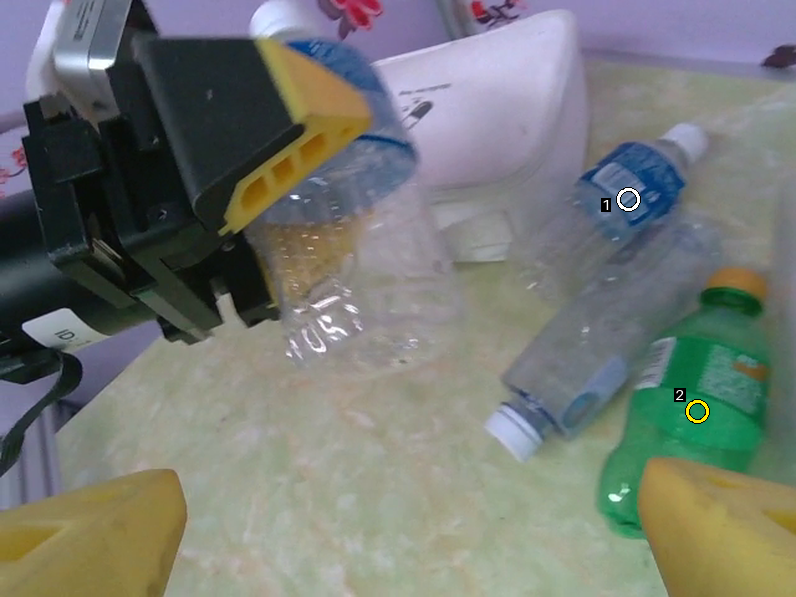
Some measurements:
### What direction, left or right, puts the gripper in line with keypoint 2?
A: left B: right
B

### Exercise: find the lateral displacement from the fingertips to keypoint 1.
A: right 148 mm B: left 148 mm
A

